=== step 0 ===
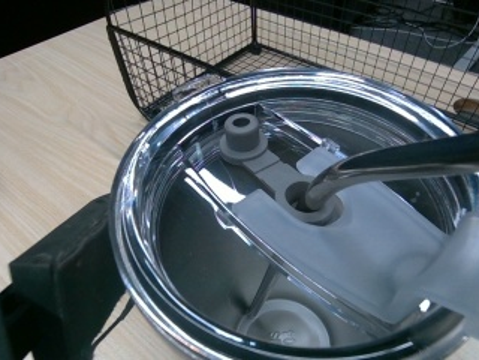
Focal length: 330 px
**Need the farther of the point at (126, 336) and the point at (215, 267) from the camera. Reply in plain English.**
I think the point at (126, 336).

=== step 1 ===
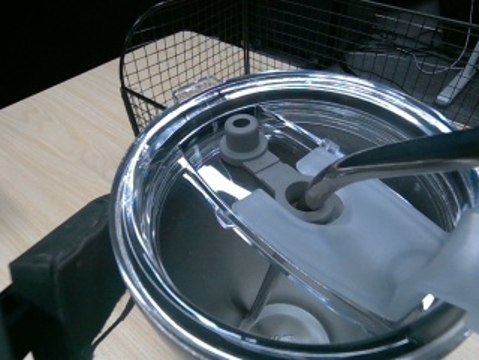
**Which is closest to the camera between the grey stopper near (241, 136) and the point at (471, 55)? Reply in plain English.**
It's the grey stopper near (241, 136).

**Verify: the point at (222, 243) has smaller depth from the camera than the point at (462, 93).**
Yes.

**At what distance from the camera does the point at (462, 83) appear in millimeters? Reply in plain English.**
Maybe 1584 millimetres.

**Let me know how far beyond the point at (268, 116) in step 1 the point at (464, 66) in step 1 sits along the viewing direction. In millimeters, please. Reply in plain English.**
1550 millimetres more distance.

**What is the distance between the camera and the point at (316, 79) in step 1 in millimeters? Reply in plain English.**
It's about 99 millimetres away.

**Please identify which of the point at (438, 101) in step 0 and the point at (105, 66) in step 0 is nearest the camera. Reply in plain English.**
The point at (438, 101) in step 0 sits closer.

